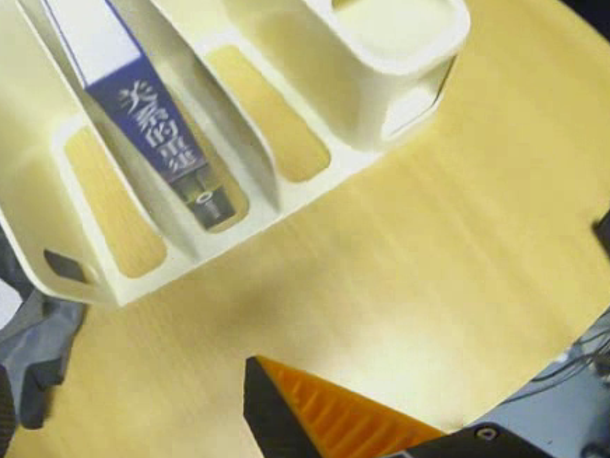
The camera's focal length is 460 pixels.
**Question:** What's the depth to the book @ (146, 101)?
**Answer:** 17.8 cm

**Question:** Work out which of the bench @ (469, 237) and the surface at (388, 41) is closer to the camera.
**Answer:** the surface at (388, 41)

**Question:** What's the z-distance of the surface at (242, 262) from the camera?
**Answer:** 36.6 cm

